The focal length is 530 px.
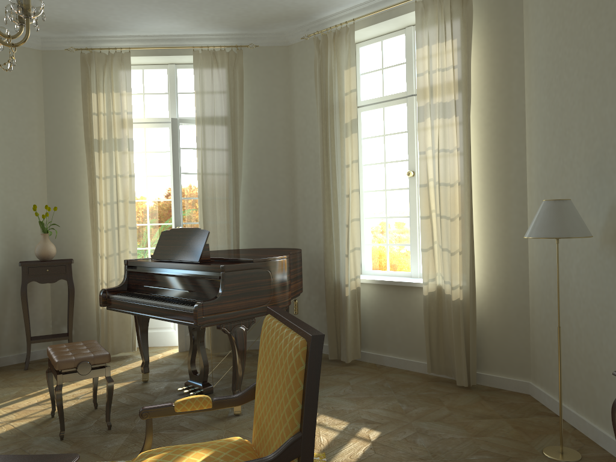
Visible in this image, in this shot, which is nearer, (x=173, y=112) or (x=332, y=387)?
(x=332, y=387)

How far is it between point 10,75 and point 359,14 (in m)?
3.82

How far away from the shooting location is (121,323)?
236 inches

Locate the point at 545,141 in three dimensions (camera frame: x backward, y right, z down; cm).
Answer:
(-399, 178, -67)

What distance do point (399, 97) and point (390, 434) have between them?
132 inches

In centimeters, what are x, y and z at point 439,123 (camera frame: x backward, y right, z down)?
(-466, 115, -94)

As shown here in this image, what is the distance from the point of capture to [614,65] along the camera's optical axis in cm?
313

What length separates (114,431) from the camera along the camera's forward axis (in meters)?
3.82

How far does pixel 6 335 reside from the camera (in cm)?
577

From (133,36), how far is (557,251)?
4.99 meters

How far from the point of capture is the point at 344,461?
3243 millimetres

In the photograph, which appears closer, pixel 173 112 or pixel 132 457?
pixel 132 457

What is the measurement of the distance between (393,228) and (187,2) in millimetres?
3028

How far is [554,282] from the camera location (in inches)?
154

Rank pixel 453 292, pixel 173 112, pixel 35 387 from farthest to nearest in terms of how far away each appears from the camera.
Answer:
1. pixel 173 112
2. pixel 35 387
3. pixel 453 292

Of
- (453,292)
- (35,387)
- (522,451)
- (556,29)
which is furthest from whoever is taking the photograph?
(35,387)

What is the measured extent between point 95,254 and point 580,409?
4930 millimetres

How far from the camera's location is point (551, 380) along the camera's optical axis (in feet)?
13.2

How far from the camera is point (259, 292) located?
13.7ft

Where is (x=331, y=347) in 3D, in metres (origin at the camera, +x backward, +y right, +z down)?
(-5.52, 0.25, 1.21)

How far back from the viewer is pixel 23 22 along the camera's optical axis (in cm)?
240

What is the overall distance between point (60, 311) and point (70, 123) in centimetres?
216

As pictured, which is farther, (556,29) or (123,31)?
(123,31)
